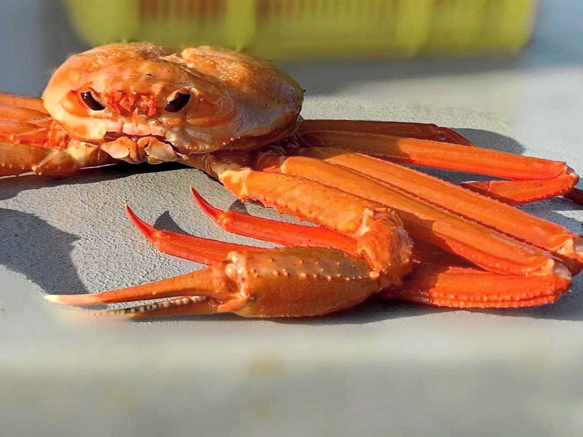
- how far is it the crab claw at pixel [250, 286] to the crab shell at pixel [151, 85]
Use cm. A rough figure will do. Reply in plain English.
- roughly 11 cm
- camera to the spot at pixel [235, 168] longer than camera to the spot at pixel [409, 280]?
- Yep.
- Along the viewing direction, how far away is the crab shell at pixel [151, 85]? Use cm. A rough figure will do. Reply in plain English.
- Roughly 49 cm.
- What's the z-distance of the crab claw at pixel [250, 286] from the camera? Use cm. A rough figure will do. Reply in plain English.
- The depth is 43 cm.
